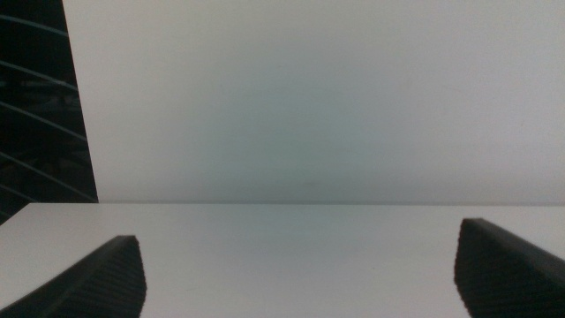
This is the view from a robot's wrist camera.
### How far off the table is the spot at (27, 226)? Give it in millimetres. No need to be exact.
Relative to the table, the height of the spot at (27, 226) is 0 millimeters.

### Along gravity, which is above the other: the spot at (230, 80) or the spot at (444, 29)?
The one that's higher is the spot at (444, 29).

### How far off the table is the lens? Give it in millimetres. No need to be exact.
The lens's height over the table is 286 millimeters.

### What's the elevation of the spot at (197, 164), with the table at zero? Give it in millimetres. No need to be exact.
The spot at (197, 164) is 45 millimeters above the table.

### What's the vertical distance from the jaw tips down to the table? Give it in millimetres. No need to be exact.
The tool tip's height over the table is 214 millimeters.

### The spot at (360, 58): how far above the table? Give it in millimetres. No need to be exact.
Measured up from the table, the spot at (360, 58) is at 214 millimeters.

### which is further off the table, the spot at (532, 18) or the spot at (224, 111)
The one that's higher is the spot at (532, 18).

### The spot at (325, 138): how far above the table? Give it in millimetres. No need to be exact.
Relative to the table, the height of the spot at (325, 138) is 92 millimeters.

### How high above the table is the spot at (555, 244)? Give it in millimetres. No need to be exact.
Measured up from the table, the spot at (555, 244) is at 0 millimeters.

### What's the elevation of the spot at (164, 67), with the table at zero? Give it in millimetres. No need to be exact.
Measured up from the table, the spot at (164, 67) is at 198 millimeters.

